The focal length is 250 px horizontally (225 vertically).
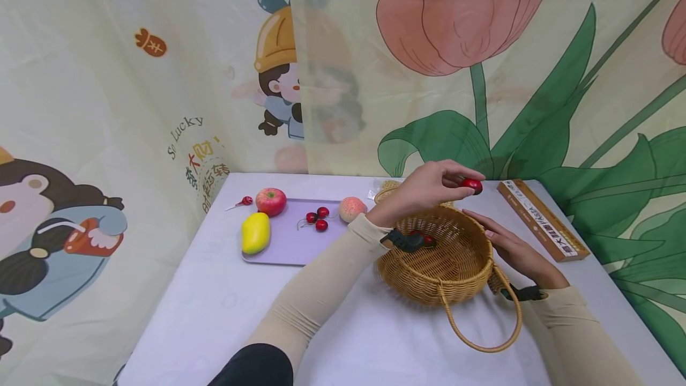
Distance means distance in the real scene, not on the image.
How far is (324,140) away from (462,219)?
42.0 centimetres

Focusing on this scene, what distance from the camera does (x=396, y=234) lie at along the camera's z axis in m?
0.395

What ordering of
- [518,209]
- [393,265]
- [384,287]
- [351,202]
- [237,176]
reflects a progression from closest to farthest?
[393,265] < [384,287] < [351,202] < [518,209] < [237,176]

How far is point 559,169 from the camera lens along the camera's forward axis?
2.428 ft

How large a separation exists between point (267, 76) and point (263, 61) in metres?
0.034

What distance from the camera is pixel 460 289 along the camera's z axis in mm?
440

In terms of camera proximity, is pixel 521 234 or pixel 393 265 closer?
pixel 393 265

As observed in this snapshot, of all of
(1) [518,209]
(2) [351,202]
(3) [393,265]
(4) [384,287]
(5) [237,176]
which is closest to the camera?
(3) [393,265]

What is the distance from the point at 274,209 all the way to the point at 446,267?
448 millimetres

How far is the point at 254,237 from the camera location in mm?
595

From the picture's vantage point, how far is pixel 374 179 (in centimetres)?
77.7

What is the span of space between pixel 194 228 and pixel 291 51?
53.7 cm

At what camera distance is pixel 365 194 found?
0.731 m

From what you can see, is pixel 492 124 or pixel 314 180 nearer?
pixel 492 124

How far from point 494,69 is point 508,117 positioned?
5.78 inches

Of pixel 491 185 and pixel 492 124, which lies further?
pixel 491 185

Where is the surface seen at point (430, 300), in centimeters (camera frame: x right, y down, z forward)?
(15.6, 21.4, 45.5)

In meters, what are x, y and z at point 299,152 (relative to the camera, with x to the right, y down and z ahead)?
(-0.133, -0.138, 0.757)

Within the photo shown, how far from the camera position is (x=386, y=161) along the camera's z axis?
0.756 meters

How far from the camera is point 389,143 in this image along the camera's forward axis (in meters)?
0.710

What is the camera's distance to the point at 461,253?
594 mm

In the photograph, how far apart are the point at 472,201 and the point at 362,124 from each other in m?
0.405

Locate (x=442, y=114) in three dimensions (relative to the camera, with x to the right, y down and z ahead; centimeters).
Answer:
(24.5, -22.0, 62.9)
